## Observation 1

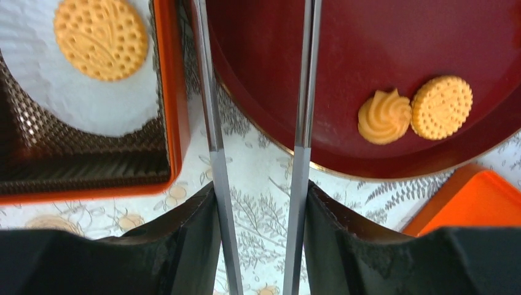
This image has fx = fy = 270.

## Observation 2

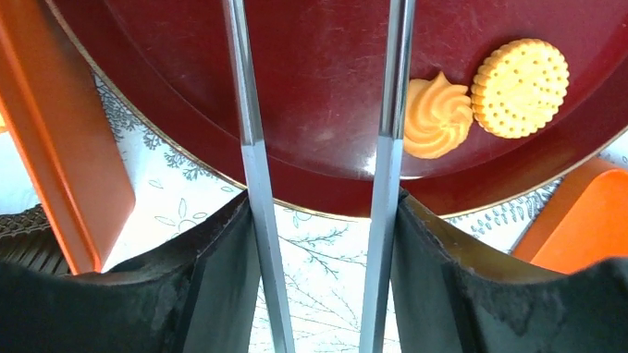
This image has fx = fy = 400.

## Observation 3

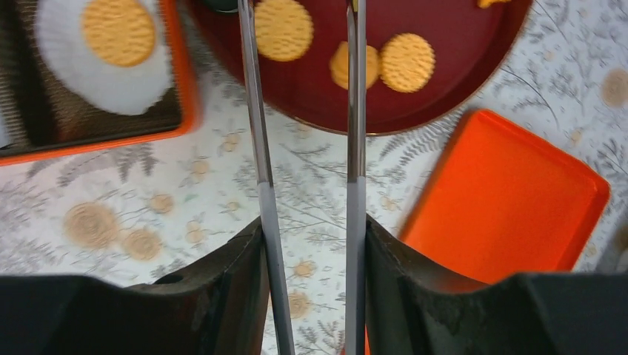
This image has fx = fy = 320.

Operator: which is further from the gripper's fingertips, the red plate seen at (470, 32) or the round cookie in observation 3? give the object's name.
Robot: The red plate.
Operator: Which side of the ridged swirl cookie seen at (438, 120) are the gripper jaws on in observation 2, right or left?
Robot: Left.
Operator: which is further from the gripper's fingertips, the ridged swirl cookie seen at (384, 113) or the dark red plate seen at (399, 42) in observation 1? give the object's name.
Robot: The dark red plate.
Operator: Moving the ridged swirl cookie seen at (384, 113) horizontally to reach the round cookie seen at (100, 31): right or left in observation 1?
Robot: Left.
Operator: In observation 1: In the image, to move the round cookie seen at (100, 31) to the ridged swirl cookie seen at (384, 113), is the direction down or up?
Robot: Down.
